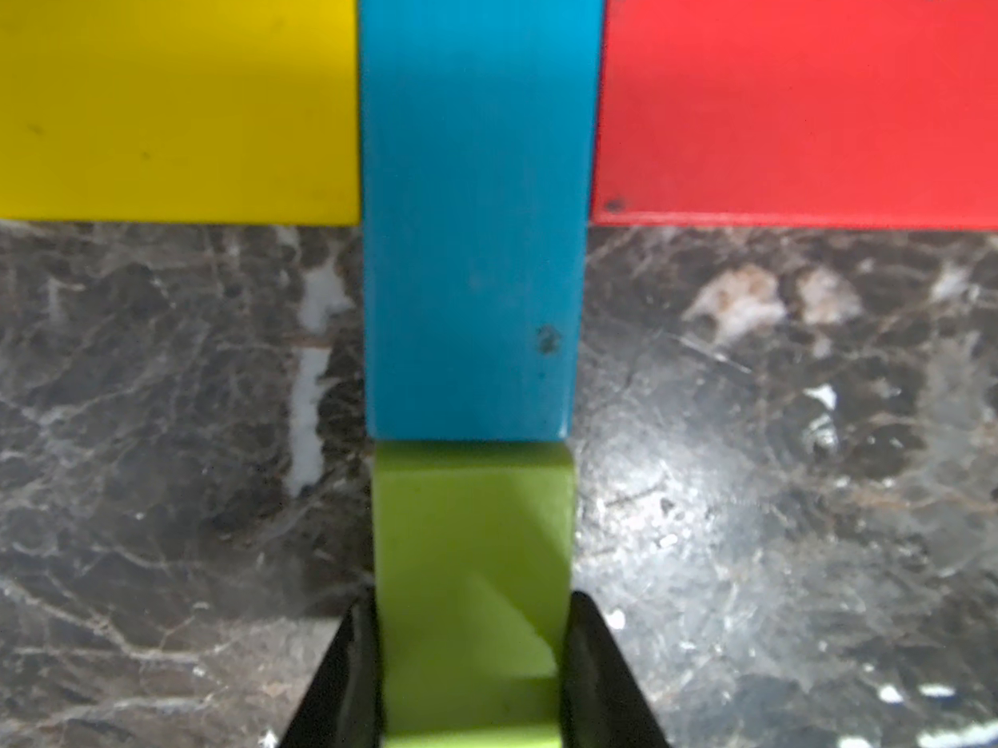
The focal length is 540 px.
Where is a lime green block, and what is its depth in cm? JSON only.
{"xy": [469, 505], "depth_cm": 7.8}
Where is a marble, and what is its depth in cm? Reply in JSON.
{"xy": [907, 549], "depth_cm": 9.9}
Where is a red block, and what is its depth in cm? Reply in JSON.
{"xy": [816, 96], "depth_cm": 6.7}
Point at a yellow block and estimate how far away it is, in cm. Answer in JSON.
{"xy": [81, 79], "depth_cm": 6.5}
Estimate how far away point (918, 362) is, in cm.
9.1
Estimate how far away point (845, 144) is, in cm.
6.8
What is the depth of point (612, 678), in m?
0.072
